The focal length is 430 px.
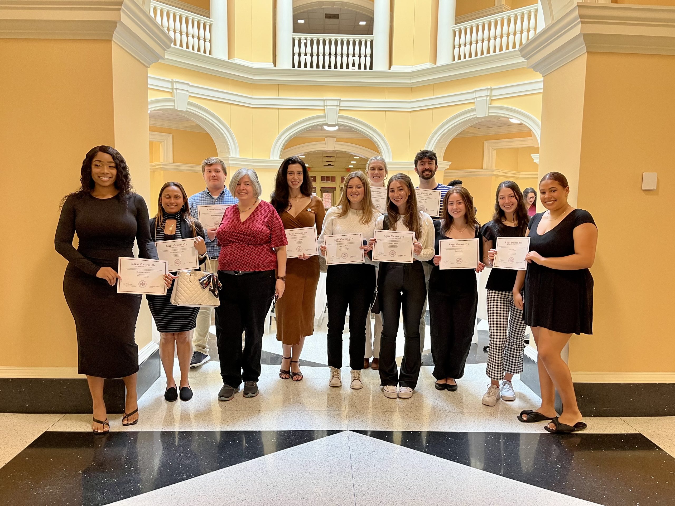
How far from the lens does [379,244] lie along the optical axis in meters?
3.06

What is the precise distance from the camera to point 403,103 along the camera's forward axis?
8742 millimetres

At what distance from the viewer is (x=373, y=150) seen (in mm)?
12945

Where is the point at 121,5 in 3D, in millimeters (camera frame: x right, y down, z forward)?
(-1401, -1610, 2818)

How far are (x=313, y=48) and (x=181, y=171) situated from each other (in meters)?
4.52

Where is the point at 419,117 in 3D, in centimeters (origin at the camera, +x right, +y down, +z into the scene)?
(165, -272, 869)

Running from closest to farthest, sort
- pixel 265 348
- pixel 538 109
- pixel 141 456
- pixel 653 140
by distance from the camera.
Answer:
pixel 141 456 → pixel 653 140 → pixel 265 348 → pixel 538 109

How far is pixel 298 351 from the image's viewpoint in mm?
3668

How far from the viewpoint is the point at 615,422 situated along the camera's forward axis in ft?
9.84

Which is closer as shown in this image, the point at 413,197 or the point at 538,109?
the point at 413,197

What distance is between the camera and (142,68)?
11.0ft

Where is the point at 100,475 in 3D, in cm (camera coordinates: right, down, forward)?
(-126, 118, 230)

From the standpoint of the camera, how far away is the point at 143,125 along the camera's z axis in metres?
3.35

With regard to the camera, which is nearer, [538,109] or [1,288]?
[1,288]

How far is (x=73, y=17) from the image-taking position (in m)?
2.82

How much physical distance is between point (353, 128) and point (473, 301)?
21.3 feet

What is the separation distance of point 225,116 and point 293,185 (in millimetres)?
5715

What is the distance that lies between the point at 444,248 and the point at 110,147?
227 centimetres

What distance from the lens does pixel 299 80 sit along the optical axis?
8664 millimetres

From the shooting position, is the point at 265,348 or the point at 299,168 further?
the point at 265,348

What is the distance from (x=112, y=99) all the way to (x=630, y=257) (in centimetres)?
374

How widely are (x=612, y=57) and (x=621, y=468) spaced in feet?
8.58

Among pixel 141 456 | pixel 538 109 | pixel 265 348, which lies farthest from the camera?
pixel 538 109
